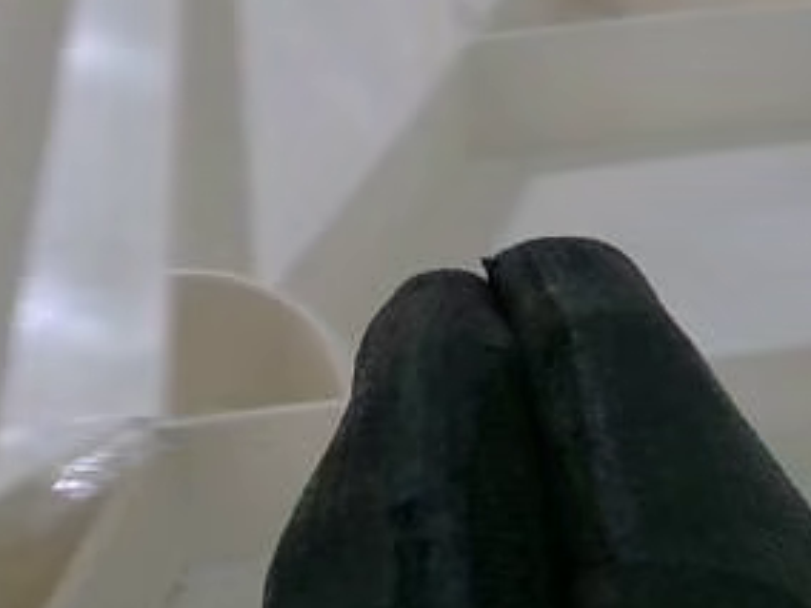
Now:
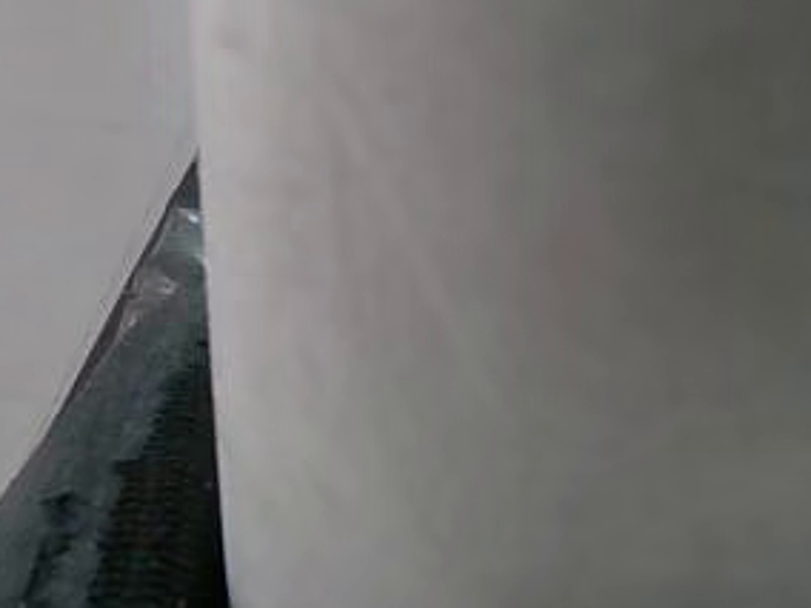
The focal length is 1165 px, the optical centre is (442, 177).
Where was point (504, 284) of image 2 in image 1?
out of view
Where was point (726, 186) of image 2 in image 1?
out of view
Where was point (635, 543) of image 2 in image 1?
out of view
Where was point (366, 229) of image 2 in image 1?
out of view
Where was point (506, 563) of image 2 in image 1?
out of view
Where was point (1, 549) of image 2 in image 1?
on the gripper
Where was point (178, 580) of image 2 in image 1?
on the gripper
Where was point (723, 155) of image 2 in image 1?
out of view
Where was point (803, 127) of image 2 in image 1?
out of view
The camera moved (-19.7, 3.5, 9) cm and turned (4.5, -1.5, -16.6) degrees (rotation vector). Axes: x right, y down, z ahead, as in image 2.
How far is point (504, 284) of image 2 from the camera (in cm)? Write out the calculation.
Same point in image 1: out of view, so can't triangulate
Estimated depth ~ 5.4 cm
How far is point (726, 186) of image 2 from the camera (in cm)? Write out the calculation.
Same point in image 1: out of view, so can't triangulate
Estimated depth ~ 5.0 cm
